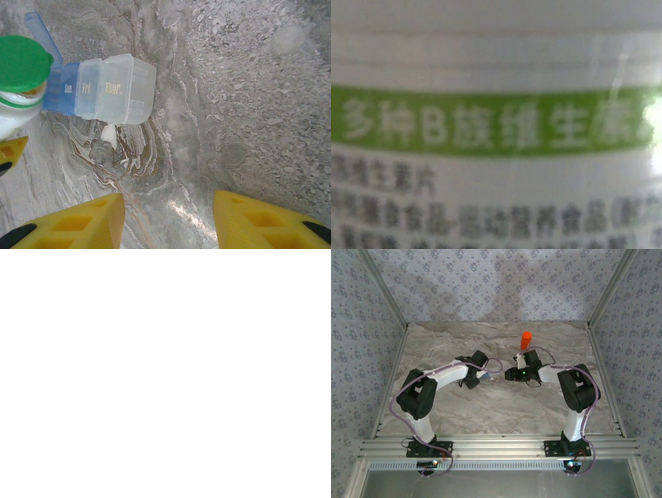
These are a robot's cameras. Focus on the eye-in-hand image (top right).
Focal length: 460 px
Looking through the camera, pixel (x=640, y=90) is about 0.045 meters away.
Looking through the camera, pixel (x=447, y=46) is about 0.044 meters away.
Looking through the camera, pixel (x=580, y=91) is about 0.044 meters away.
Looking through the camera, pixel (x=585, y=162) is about 0.045 meters away.
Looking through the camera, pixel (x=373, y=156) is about 0.048 meters away.
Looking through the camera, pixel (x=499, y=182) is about 0.046 meters away.
